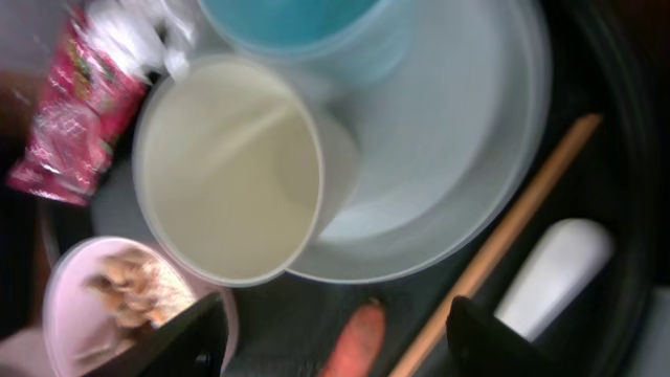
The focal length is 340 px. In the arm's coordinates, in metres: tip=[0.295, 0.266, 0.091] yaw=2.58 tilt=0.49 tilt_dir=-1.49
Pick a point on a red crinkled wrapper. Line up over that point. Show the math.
Red crinkled wrapper: pixel (91, 94)
Spot straight below the gripper: (387, 244)
Error right in the image: about -0.188 m
Error up in the image: about 0.090 m
Image right, in the arm's axes = (cos(yaw), sin(yaw)) = (cos(2.58), sin(2.58)) = (-0.846, 0.533)
Image up, in the arm's axes = (-sin(yaw), cos(yaw)) = (-0.533, -0.846)
Move = error right * image right + error up * image up = -0.188 * (-0.846, 0.533) + 0.090 * (-0.533, -0.846) = (0.111, -0.176) m
New position = tip + move = (0.295, 0.266) + (0.111, -0.176) = (0.406, 0.090) m
Length of the move = sqrt(0.111^2 + (-0.176)^2) = 0.208 m
Already lined up (within 0.02 m)? 0.208 >= 0.02, so no
